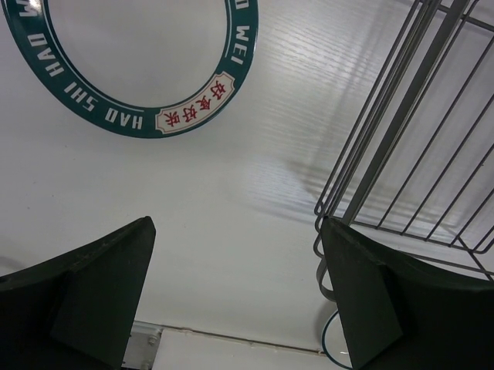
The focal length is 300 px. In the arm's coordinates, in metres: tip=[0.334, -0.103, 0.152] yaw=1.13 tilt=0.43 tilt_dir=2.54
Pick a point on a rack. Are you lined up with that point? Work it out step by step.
Rack: at (453, 223)
Spot straight below the gripper: (230, 138)
Gap right in the image ≈ 0.245 m
Gap up in the image ≈ -0.103 m
Image right, in the arm's axes = (cos(yaw), sin(yaw)) = (cos(1.13), sin(1.13)) = (0.427, 0.904)
Image up, in the arm's axes = (-sin(yaw), cos(yaw)) = (-0.904, 0.427)
Move = gap right · image right + gap up · image up = 0.245 · (0.427, 0.904) + (-0.103) · (-0.904, 0.427) = (0.198, 0.177) m
New position = tip + move = (0.334, -0.103) + (0.198, 0.177) = (0.532, 0.074) m
Length of the move = √(0.198² + 0.177²) = 0.266 m
Lined up (within 0.02 m)? 0.266 ≥ 0.02, so no
